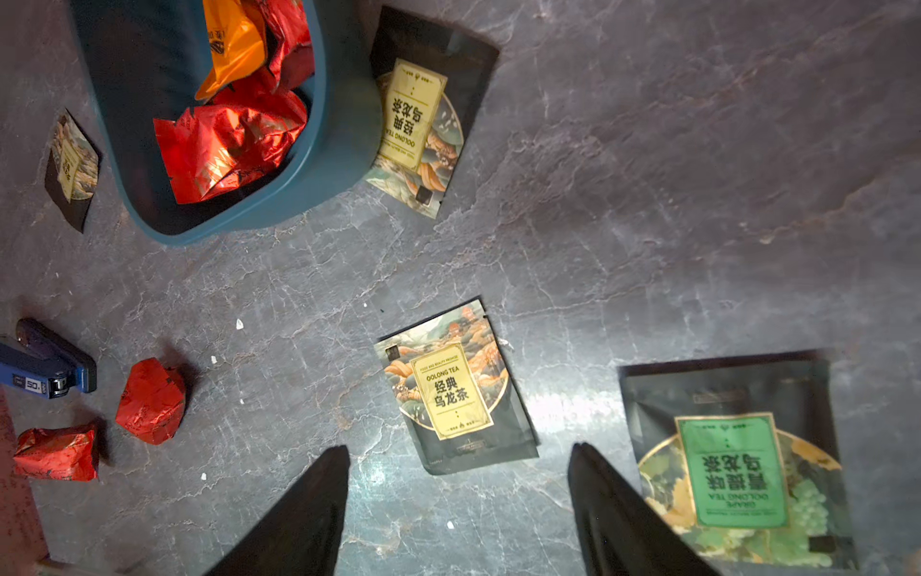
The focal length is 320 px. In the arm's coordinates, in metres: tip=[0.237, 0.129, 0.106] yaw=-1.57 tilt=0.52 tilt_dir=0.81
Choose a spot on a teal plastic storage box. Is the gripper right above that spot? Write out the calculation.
Teal plastic storage box: at (338, 150)
Going straight down, the gripper lands at: (521, 357)
Error right in the image ≈ -0.081 m
Error up in the image ≈ 0.102 m
Image right, in the arm's axes = (cos(yaw), sin(yaw)) = (cos(-1.57), sin(-1.57)) = (0.001, -1.000)
Image up, in the arm's axes = (-sin(yaw), cos(yaw)) = (1.000, 0.001)
Move = error right × image right + error up × image up = -0.081 × (0.001, -1.000) + 0.102 × (1.000, 0.001) = (0.102, 0.081) m
Target = tip + move = (0.237, 0.129) + (0.102, 0.081) = (0.339, 0.210) m
Length of the move = √(0.102² + 0.081²) = 0.130 m
Lined up (within 0.02 m)? 0.130 ≥ 0.02, so no
